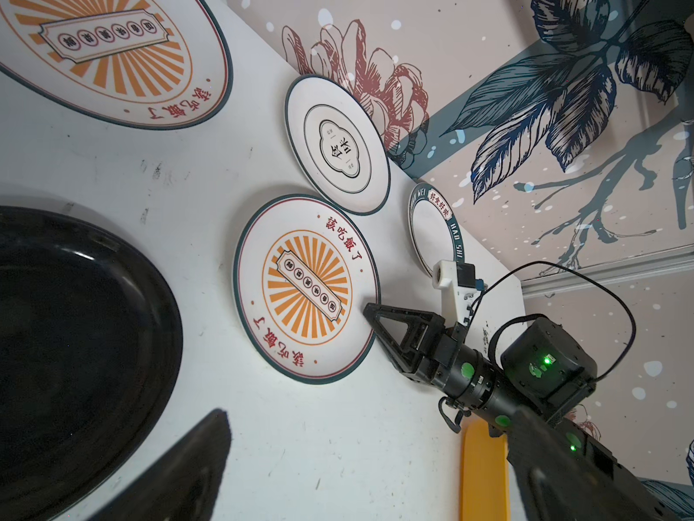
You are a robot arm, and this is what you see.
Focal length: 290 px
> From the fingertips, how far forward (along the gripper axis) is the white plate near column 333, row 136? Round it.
35cm
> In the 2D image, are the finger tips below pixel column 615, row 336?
Yes
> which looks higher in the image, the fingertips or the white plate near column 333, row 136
The white plate near column 333, row 136
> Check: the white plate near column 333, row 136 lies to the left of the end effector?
Yes
